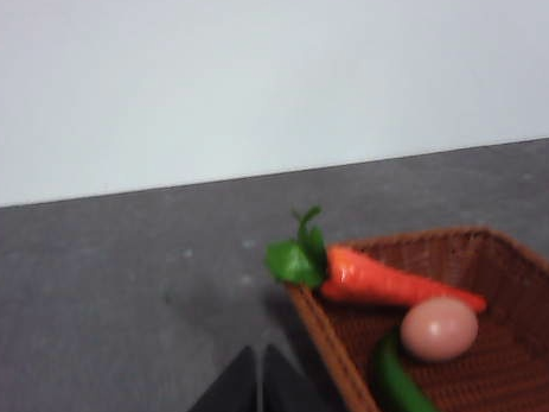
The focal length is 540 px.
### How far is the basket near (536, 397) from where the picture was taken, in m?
About 0.359 meters from the camera.

